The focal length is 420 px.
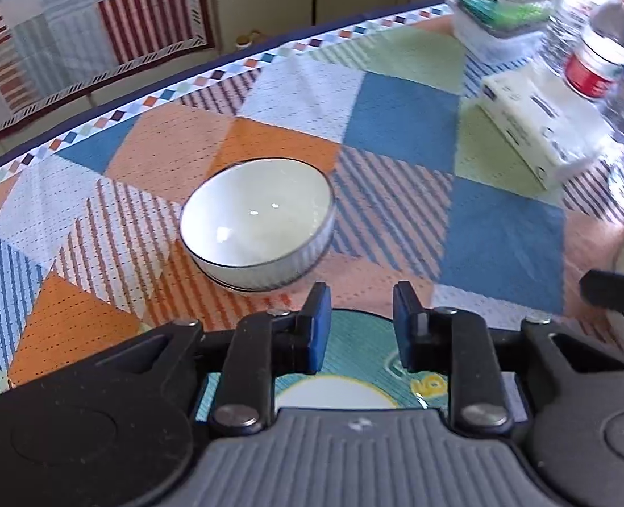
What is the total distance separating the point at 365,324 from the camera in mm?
306

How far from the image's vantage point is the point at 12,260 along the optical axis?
0.386 metres

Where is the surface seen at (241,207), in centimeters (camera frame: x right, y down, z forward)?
(-6.0, -3.9, 35.9)

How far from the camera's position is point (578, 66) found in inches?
14.57

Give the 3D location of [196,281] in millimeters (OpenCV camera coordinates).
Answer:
(-105, 27, 375)

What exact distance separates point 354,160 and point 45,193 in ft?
1.177

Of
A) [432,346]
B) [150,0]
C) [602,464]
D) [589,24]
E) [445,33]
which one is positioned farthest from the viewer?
[150,0]

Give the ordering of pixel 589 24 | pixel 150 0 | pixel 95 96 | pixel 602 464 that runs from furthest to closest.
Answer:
1. pixel 95 96
2. pixel 150 0
3. pixel 589 24
4. pixel 602 464

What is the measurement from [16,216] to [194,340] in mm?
454

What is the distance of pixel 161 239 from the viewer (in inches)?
15.54

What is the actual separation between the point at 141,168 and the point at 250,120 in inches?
5.24

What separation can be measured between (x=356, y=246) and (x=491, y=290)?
13.0 centimetres

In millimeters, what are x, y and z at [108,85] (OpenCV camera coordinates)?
(-649, -493, 1136)

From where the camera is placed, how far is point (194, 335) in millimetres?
96

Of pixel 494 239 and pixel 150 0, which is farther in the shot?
pixel 150 0

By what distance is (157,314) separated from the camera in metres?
0.363

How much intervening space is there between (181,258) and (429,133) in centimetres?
29.1

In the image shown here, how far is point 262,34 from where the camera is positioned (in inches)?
49.11

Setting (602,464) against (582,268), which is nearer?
(602,464)

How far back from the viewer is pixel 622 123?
351 millimetres

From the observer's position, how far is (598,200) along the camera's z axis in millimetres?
392

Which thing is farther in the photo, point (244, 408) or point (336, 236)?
point (336, 236)

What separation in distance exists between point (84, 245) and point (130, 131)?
0.492 feet
